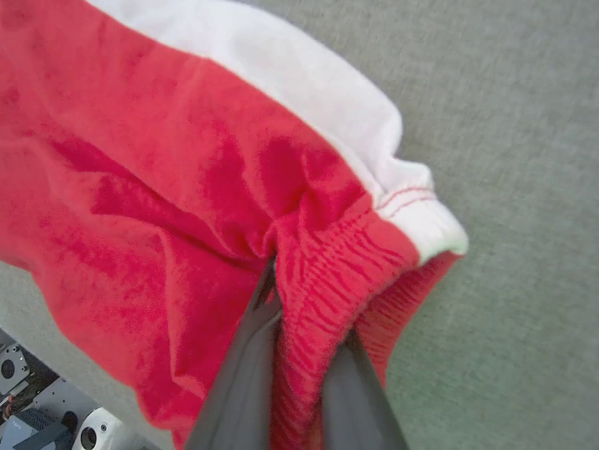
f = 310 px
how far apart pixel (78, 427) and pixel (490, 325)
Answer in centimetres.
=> 45.2
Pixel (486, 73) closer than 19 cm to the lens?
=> yep
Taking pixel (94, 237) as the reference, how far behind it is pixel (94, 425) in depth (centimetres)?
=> 19.6
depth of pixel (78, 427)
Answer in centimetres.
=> 34.5
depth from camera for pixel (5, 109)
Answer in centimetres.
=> 15.6
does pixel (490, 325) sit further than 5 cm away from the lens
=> yep
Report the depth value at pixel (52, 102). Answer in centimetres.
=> 14.5
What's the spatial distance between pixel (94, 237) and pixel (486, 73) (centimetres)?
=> 17.3
